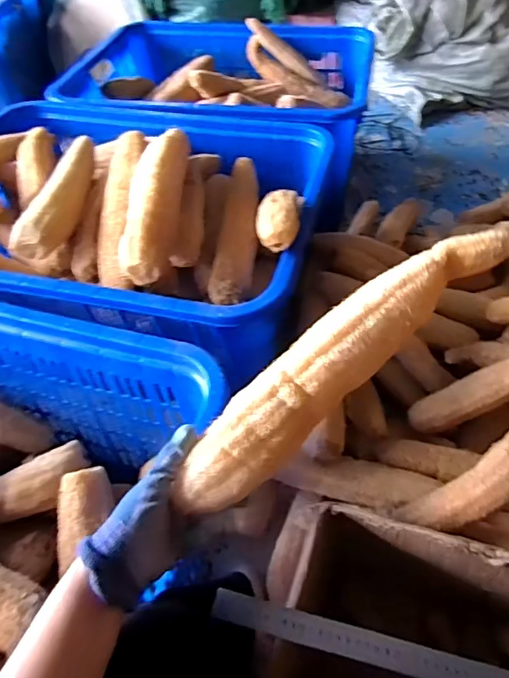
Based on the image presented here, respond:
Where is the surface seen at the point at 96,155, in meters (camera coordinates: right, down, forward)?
(-0.342, -0.409, 1.121)

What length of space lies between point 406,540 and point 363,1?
7.050ft

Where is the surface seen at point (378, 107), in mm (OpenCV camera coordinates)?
(491, -922, 1861)

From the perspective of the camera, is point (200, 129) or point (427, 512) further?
point (200, 129)

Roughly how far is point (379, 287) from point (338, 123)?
0.89 meters

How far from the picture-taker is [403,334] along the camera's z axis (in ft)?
1.51

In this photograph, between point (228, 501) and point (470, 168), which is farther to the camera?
point (470, 168)

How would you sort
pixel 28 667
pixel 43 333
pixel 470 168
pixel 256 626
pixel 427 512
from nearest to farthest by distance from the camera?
pixel 28 667 → pixel 256 626 → pixel 427 512 → pixel 43 333 → pixel 470 168

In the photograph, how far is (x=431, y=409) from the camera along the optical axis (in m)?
0.87

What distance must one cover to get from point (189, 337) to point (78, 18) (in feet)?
6.33

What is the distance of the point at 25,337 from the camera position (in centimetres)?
81.1

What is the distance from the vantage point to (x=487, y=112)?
183.7cm

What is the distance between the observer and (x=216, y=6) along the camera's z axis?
1.91 metres

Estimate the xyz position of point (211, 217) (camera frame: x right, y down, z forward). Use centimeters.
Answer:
(-7.8, -23.6, 95.7)

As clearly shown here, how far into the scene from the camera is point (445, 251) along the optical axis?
46.9 centimetres

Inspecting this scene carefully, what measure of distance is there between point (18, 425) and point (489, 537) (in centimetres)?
80.0

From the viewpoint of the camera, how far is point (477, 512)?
649 millimetres

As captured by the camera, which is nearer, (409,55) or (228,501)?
(228,501)

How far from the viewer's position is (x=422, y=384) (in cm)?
94.5

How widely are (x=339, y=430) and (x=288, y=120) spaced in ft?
2.34

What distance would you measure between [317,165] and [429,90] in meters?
1.19

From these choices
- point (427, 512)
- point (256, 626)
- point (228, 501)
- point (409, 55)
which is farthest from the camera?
point (409, 55)

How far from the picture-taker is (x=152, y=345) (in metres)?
0.73
